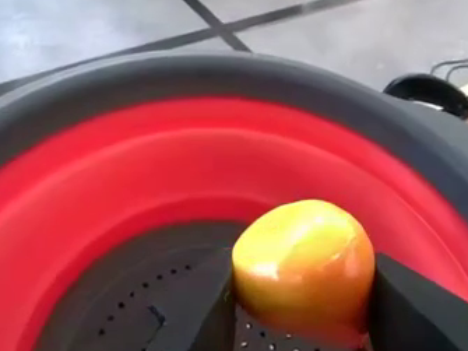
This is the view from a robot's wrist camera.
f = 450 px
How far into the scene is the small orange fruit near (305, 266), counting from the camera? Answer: 0.086m
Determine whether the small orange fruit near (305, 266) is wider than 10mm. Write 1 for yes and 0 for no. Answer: 1
